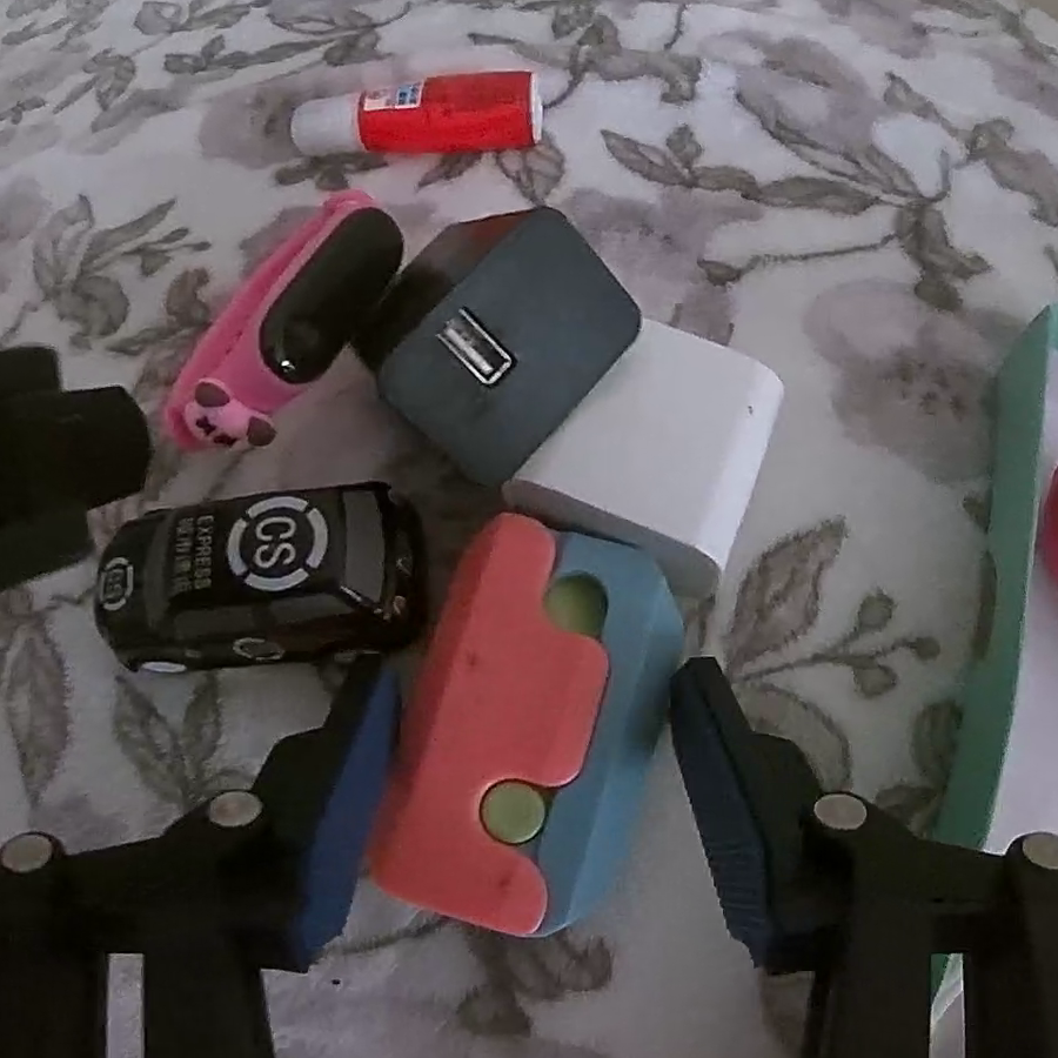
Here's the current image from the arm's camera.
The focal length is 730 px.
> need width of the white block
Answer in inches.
1.3 inches
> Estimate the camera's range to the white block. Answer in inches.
4.8 inches
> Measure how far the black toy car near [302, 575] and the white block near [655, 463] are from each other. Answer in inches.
2.5 inches
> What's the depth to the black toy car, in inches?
4.6 inches
